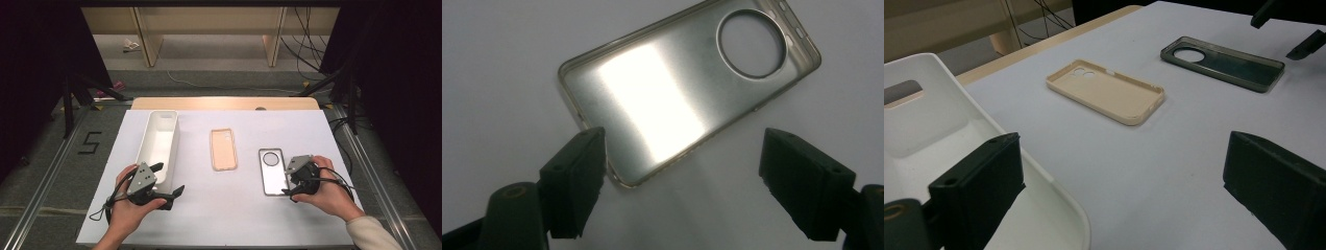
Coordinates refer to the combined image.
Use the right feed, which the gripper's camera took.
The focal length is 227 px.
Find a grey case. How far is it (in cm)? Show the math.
Pixel: (1222, 62)
Edges: (1164, 49), (1278, 79)
Size in the image = √((1278 − 1164)² + (79 − 49)²) = 118 px
True size ≈ 17.4 cm
Depth = focal length × true size ÷ size in the image = 227 × 17.4 ÷ 118 = 33.5 cm
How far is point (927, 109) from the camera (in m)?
0.259
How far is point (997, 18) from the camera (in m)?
1.498
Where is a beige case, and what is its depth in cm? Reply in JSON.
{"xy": [1108, 91], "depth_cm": 32.5}
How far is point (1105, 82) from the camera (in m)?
0.343
